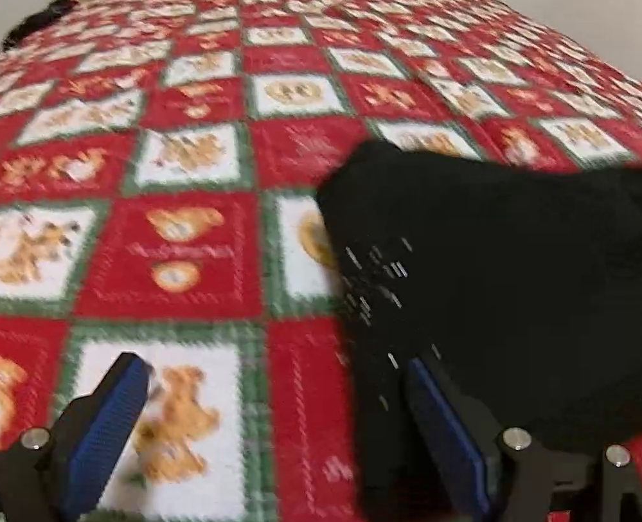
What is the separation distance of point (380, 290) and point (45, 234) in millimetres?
202

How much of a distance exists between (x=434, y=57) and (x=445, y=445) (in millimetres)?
505

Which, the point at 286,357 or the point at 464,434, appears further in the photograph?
the point at 286,357

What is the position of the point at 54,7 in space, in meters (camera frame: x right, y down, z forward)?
(-1.119, -1.115, 1.148)

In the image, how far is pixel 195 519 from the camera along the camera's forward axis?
4.49 inches

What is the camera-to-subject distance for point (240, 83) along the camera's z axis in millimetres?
351

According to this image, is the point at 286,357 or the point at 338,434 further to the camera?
the point at 286,357

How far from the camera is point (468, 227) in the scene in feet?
0.534

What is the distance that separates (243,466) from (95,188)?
0.210 m

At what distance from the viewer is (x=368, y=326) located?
0.145 metres

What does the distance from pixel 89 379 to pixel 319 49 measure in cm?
43.5

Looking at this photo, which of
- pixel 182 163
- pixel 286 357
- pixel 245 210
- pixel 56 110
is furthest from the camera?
pixel 56 110

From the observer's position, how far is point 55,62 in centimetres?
45.0

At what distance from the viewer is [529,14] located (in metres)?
1.631

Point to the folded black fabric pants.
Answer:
[543, 290]

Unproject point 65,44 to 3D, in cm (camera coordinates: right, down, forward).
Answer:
(-46.8, -41.0, 53.9)

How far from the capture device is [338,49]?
437 millimetres

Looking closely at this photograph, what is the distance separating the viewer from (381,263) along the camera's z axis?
0.518ft
